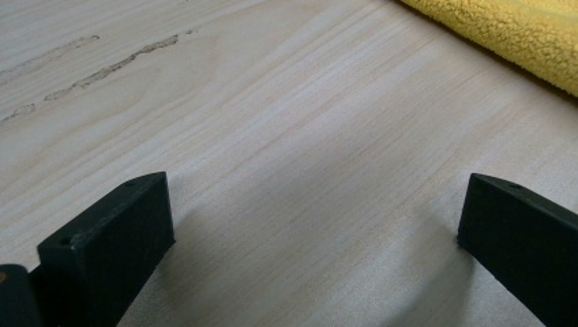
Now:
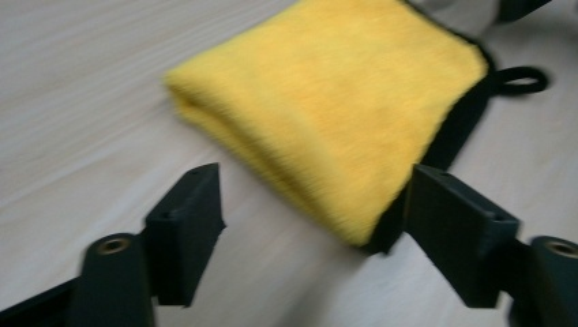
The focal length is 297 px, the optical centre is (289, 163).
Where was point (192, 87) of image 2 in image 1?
out of view
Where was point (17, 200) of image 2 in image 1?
[206, 23]
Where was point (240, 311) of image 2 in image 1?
[437, 137]
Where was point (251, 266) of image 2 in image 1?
[444, 100]
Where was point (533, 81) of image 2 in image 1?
out of view
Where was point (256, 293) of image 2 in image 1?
[453, 125]
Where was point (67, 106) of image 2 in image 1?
out of view
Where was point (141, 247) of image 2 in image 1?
on the gripper
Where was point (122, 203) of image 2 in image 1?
[301, 34]
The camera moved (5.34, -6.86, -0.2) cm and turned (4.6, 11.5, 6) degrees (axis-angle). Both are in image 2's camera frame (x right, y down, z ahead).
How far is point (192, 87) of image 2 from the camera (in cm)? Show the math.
In image 1: out of view, so can't triangulate
Depth by eye ≈ 16.8 cm
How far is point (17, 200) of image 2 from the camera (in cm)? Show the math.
In image 1: (206, 23)
Lens distortion: small
Corrected for the turn = (206, 23) rotated by (-4.6, -11.5, -6) degrees = (127, 54)
Shift in y = 54 - 200 = -146 px
Pixels from centre = 54 - 163 = -109 px
Depth = (focal length * move down - pixels from centre * move ahead) / shift = (297 * (-6.86) - (-109) * (-0.2)) / (-146) = (-2037.42 - 21.8) / (-146) = -2059.22 / (-146) = 14.1 cm
